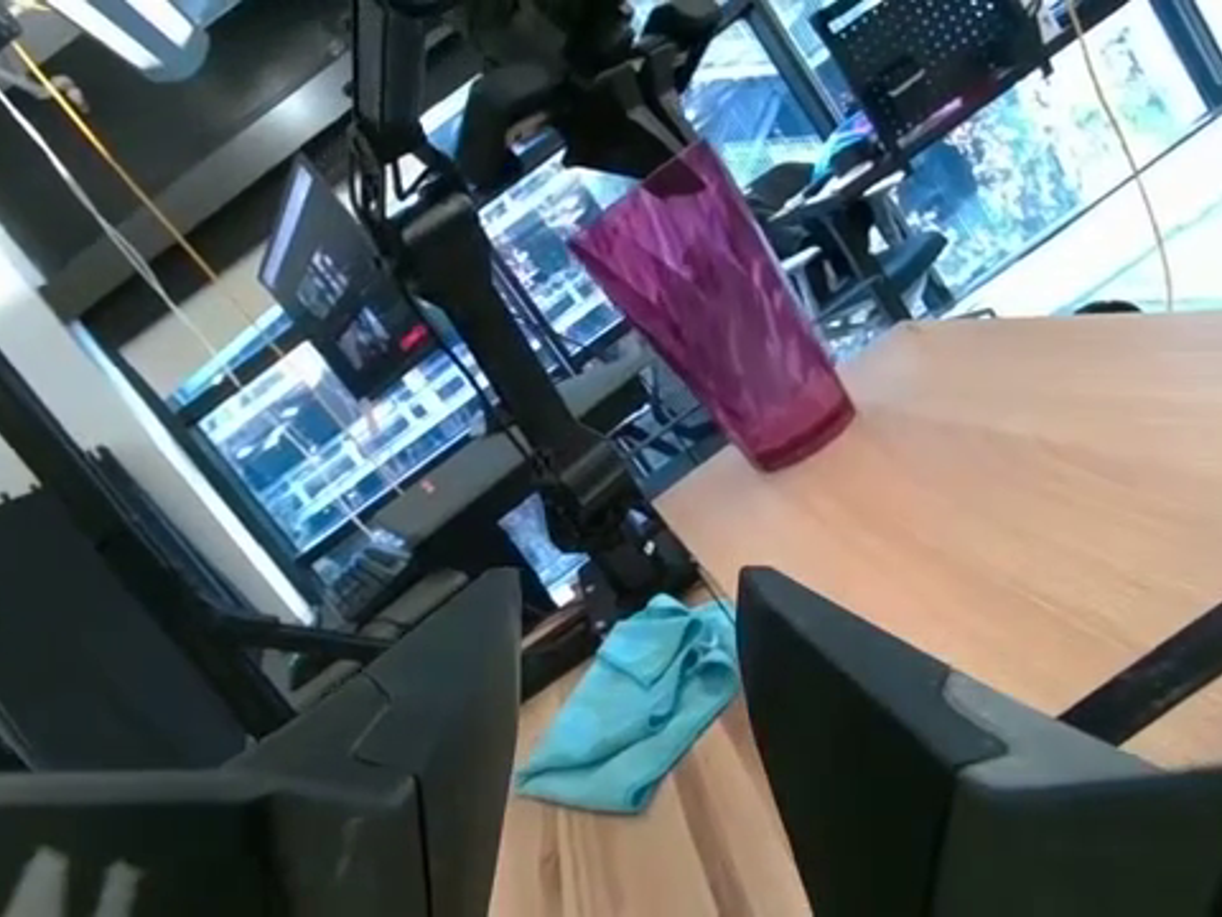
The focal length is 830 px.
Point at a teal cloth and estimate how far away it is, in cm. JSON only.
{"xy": [655, 691], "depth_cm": 61.5}
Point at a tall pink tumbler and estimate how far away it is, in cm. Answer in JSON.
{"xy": [678, 255], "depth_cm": 41.9}
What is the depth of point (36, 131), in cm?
339.6
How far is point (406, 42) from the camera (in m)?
0.563
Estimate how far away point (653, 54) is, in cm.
44.4
